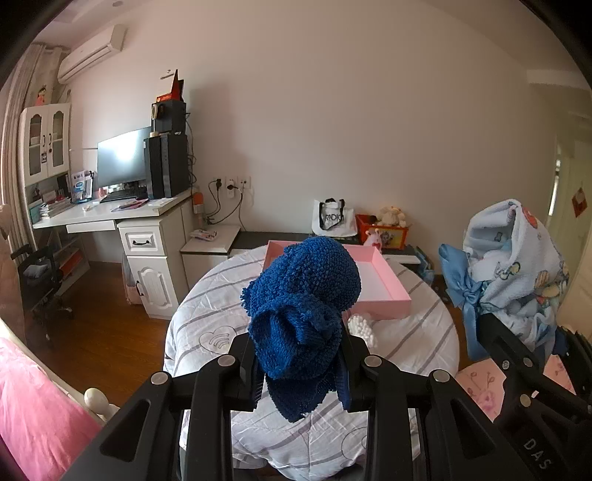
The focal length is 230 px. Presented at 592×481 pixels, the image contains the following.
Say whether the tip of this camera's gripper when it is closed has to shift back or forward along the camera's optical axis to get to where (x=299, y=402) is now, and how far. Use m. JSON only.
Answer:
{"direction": "back", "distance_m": 0.050}

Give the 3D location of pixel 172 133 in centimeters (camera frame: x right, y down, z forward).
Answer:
(-74.2, -74.5, 108.9)

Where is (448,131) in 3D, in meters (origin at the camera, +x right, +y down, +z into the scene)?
(1.305, -1.086, 1.424)

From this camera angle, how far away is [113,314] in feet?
4.175

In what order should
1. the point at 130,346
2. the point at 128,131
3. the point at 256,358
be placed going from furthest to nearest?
the point at 128,131
the point at 130,346
the point at 256,358

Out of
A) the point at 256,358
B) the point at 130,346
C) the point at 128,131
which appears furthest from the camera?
the point at 128,131

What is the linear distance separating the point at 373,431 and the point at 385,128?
6.012 ft

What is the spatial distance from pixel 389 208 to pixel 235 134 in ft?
3.939

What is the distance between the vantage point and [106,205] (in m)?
1.128

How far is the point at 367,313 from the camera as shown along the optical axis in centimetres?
37.4

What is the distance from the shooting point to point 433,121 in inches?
54.92

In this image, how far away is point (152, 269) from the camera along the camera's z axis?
119.6 cm

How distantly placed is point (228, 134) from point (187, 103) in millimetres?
429

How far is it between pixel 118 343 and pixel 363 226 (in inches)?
70.78

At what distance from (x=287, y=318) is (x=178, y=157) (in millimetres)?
1510

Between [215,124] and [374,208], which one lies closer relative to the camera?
[215,124]

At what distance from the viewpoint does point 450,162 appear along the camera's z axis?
1.555 metres

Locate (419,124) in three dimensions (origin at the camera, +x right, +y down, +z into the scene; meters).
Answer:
(0.976, -1.060, 1.412)

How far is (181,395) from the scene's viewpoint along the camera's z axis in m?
0.061

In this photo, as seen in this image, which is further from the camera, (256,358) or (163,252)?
(163,252)

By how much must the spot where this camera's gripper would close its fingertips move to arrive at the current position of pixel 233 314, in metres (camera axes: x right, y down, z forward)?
(-0.108, 0.063, 0.251)

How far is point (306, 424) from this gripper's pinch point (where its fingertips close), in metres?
0.178

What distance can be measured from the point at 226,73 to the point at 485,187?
8.276 ft

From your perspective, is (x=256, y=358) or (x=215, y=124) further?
(x=215, y=124)

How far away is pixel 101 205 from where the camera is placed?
1.150m

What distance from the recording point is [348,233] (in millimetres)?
1548

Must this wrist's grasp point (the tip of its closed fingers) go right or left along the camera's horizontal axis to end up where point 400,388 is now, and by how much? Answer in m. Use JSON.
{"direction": "right", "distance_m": 0.033}
